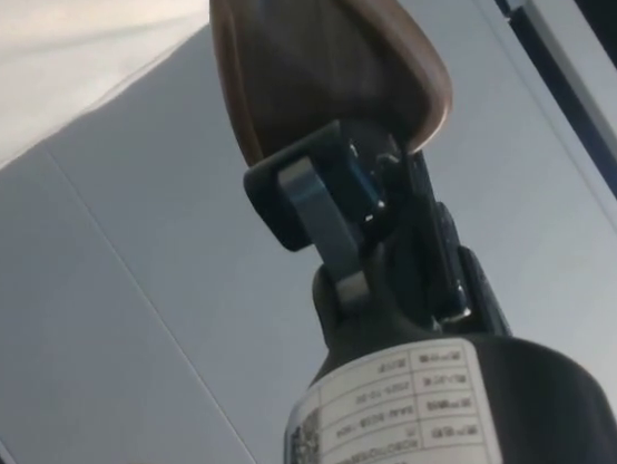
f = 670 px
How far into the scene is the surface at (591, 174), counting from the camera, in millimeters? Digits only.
1214

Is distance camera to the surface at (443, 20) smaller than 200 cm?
yes

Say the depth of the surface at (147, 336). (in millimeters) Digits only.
1192

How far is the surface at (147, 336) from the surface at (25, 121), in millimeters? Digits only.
699

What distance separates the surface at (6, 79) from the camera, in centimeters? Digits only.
45.9

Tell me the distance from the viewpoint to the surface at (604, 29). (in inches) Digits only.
76.7

